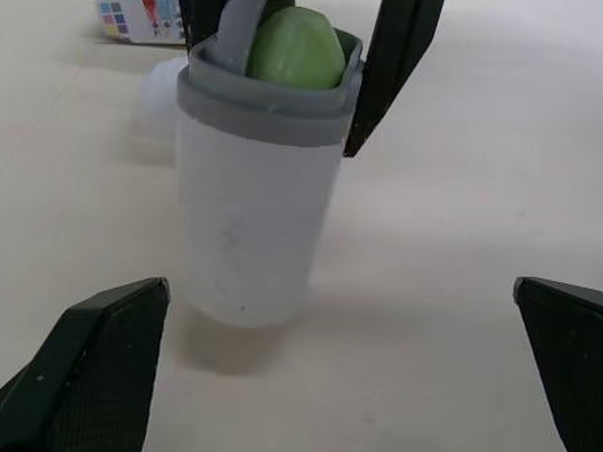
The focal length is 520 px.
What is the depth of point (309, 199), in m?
0.136
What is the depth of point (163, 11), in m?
0.308
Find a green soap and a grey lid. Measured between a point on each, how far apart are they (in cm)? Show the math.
Green soap: at (296, 51), depth ≈ 12.4 cm
Grey lid: at (242, 106), depth ≈ 11.8 cm
Difference in the image plane ≈ 2.0 cm
Depth difference = 12.4 - 11.8 = 0.6 cm
Total distance = √(difference in the image plane² + depth difference²) = √(2.0² + 0.6²) = 2.1 cm
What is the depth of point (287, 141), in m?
0.123
